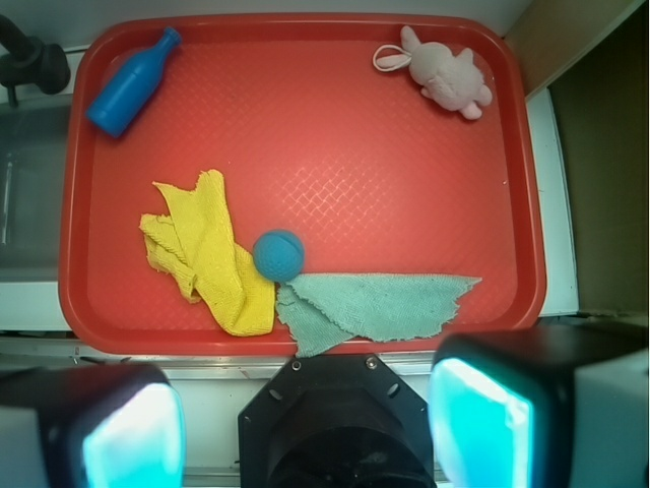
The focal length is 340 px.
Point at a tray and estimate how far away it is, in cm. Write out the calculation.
Location: (335, 131)
Opposite edges: (65, 184), (535, 184)
Apparent span = 535 − 65 = 470 px
Actual span ≈ 41.5 cm
Distance = focal length × actual span / apparent span = 340 × 41.5 / 470 = 30.0 cm
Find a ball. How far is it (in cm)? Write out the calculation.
Location: (278, 254)
Opposite edges: (260, 237), (298, 274)
Apparent span = √((298 − 260)² + (274 − 237)²) = 53 px
Actual span ≈ 4.1 cm
Distance = focal length × actual span / apparent span = 340 × 4.1 / 53 = 26.3 cm
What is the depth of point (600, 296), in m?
0.290
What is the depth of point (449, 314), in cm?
28.1
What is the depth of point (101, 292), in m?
0.285
